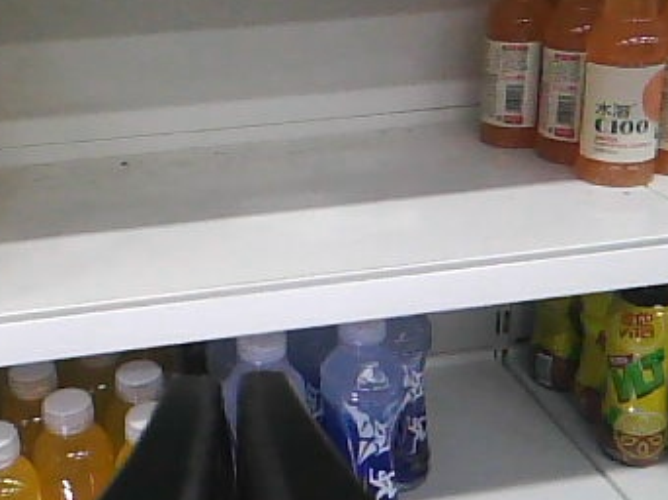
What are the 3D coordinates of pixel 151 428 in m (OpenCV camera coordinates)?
(-0.019, 0.019, 0.101)

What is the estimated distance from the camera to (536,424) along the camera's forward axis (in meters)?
1.068

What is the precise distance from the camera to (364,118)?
101.2 cm

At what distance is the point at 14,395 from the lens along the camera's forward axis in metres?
0.784

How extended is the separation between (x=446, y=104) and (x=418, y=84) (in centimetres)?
3.8

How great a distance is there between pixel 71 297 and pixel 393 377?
0.990 feet

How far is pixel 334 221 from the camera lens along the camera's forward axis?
2.636ft

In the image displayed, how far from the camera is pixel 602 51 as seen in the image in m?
0.829

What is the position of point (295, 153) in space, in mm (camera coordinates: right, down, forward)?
(-37, -96, 957)

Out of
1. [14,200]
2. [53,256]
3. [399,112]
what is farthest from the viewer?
[399,112]

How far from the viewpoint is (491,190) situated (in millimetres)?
864

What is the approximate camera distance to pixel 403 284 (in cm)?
71.1

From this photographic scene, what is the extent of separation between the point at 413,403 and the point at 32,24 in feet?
1.637

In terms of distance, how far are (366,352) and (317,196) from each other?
14.1cm

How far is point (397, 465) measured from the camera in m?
0.920

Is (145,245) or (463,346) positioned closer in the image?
(145,245)

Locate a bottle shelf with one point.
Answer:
[280,258]

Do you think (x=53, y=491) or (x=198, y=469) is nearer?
(x=198, y=469)
